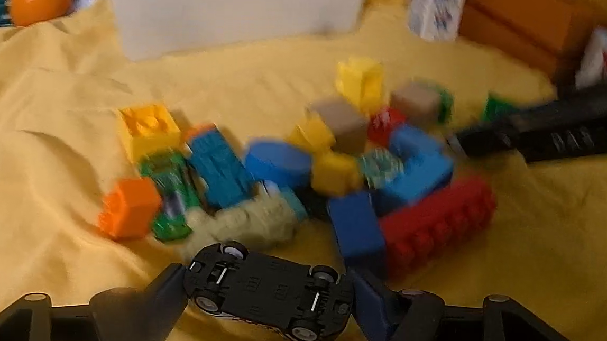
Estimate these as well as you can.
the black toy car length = 6.2 cm
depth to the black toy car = 13.9 cm
